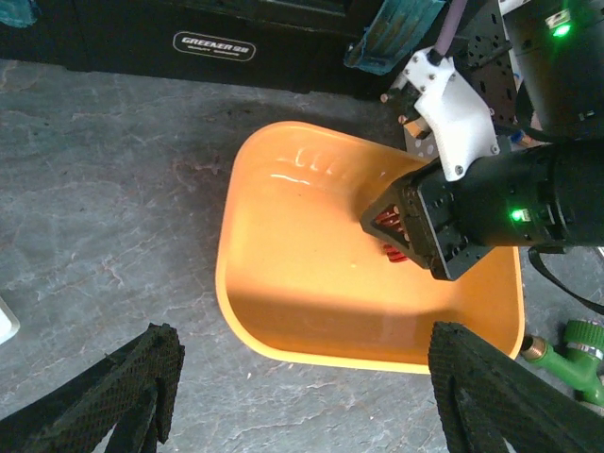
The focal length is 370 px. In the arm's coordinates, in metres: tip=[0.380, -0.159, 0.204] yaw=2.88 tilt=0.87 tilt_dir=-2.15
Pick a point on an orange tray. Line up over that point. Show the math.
Orange tray: at (311, 292)
Where the gripper would land: (218, 368)
Gap right in the image ≈ 0.070 m
Gap up in the image ≈ 0.060 m
Image right, in the arm's axes = (cos(yaw), sin(yaw)) = (cos(2.88), sin(2.88)) = (-0.966, 0.259)
Image up, in the arm's axes = (-sin(yaw), cos(yaw)) = (-0.259, -0.966)
Move = gap right * image right + gap up * image up = 0.070 * (-0.966, 0.259) + 0.060 * (-0.259, -0.966) = (-0.083, -0.040) m
New position = tip + move = (0.380, -0.159) + (-0.083, -0.040) = (0.297, -0.199) m
Length of the move = sqrt((-0.083)^2 + (-0.040)^2) = 0.092 m
Lined up already (within 0.02 m)? 0.092 >= 0.02, so no
